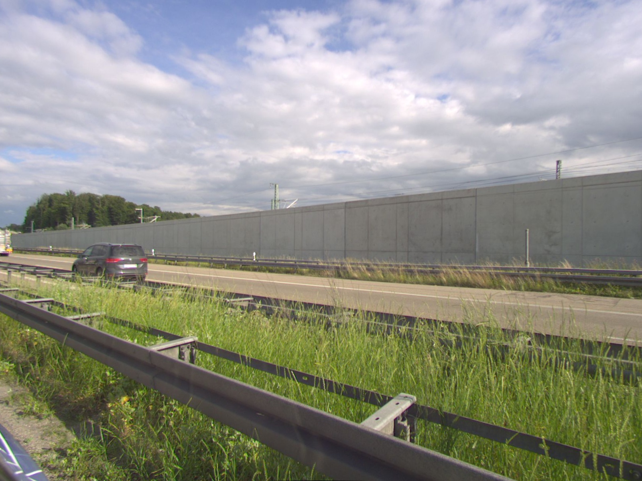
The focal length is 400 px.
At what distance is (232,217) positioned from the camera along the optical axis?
132ft

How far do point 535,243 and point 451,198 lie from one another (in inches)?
218

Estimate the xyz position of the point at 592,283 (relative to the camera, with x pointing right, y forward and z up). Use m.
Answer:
(10.26, 15.17, -1.57)

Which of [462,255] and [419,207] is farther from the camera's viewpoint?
[419,207]

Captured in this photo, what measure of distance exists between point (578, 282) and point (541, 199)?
7.61m

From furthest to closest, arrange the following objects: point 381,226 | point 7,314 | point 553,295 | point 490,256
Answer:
point 381,226 > point 490,256 > point 553,295 > point 7,314

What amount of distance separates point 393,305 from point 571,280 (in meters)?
9.13

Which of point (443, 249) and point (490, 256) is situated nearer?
point (490, 256)

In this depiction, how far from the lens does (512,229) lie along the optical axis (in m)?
22.8

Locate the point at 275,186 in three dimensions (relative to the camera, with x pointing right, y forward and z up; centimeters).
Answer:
(-763, 6675, 872)

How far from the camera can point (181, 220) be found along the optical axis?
46.1 meters

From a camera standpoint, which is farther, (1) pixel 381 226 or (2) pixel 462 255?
(1) pixel 381 226

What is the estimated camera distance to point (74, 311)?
584cm

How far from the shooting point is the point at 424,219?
86.4 feet

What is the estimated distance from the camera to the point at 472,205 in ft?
79.9

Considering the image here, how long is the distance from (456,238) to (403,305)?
15286 millimetres

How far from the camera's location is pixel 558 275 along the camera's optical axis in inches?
632

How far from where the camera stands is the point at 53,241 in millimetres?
69091

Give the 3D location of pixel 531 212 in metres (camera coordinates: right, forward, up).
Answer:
(11.60, 22.14, 1.50)

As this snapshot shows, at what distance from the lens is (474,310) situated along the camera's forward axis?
10152mm

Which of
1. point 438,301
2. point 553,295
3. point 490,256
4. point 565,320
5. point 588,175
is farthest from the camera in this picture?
point 490,256

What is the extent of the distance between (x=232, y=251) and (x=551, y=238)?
28.2m

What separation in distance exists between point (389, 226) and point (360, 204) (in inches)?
118
